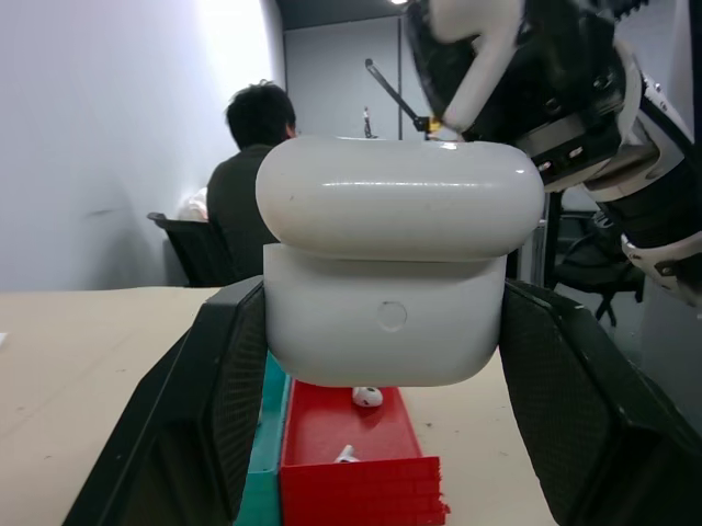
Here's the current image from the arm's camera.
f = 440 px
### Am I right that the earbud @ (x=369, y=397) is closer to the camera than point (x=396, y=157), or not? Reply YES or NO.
NO.

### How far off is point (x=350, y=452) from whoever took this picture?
It's roughly 0.261 meters from the lens.

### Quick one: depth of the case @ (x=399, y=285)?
The camera is 0.086 meters from the case @ (x=399, y=285).

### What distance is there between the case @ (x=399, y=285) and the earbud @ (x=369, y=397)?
~0.252 meters

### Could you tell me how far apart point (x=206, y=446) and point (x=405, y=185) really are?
approx 0.052 meters

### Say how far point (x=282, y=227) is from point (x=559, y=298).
Just about 0.054 meters.

